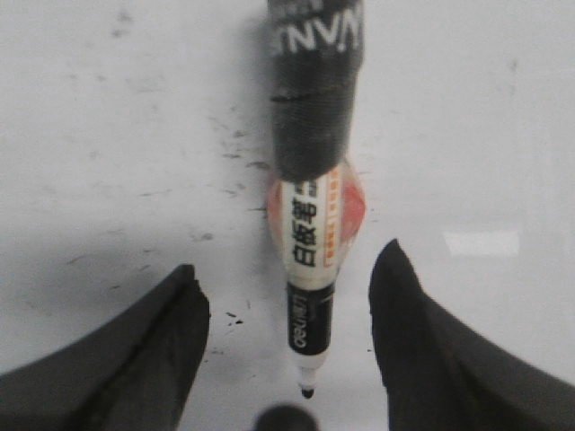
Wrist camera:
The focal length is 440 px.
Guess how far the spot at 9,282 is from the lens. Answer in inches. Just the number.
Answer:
6.4
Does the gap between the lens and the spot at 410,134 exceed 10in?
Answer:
No
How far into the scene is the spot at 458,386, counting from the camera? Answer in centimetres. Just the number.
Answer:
6.9
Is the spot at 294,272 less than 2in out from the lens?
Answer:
No
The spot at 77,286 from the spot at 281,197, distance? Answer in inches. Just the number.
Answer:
3.8
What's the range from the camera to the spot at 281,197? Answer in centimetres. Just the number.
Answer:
11.5
